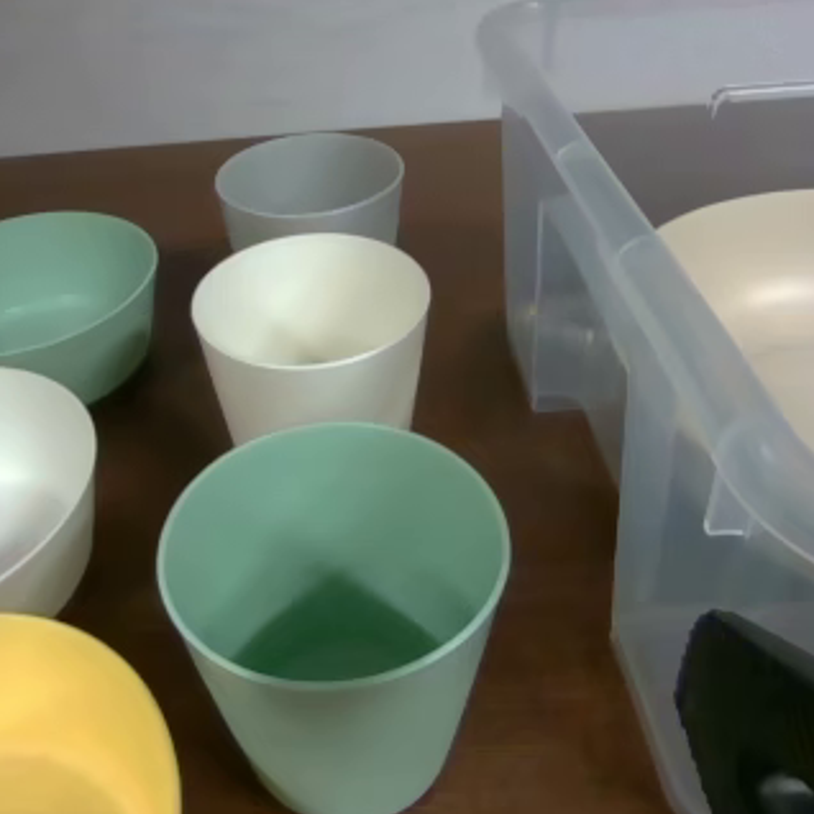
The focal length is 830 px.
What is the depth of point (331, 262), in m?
0.30
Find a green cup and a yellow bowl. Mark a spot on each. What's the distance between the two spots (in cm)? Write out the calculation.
Green cup: pixel (334, 536), depth ≈ 23.2 cm
Yellow bowl: pixel (31, 746), depth ≈ 23.3 cm
Difference across the image ≈ 10.4 cm
Depth difference = 23.3 - 23.2 = 0.1 cm
Total distance = sqrt(difference across the image^2 + depth difference^2) = sqrt(10.4^2 + 0.1^2) = 10.4 cm
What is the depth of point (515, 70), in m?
0.25
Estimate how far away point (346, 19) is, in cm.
54.7
